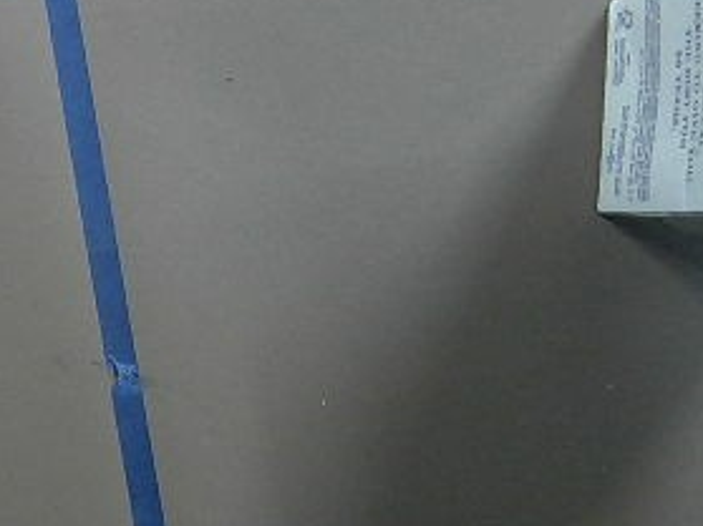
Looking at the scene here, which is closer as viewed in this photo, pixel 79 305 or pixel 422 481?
pixel 79 305

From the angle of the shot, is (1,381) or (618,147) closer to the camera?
(1,381)

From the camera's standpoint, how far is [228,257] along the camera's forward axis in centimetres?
37.3

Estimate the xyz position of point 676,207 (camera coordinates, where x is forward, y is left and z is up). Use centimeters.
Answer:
(34.7, -9.1, 1.6)

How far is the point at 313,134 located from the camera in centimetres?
37.7

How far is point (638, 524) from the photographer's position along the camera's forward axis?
1.324ft

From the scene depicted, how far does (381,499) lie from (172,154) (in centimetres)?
13.0

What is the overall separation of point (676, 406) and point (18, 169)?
0.227m

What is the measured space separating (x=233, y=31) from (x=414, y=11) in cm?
5.9

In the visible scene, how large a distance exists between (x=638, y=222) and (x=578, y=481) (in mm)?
87

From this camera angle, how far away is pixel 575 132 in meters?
0.394

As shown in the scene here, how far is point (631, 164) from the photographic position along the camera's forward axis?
376mm

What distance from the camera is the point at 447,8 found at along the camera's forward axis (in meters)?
0.383

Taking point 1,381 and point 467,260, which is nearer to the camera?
point 1,381

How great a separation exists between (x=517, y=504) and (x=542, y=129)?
12.2 cm

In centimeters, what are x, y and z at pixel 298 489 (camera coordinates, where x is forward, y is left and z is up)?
(38.1, 1.7, -7.3)

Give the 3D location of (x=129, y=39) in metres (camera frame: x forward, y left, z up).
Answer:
(0.364, 0.070, 0.071)

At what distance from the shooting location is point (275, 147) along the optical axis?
375 millimetres

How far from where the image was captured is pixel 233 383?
1.231 feet

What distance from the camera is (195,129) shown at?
36.9 centimetres

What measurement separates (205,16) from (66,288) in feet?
0.319
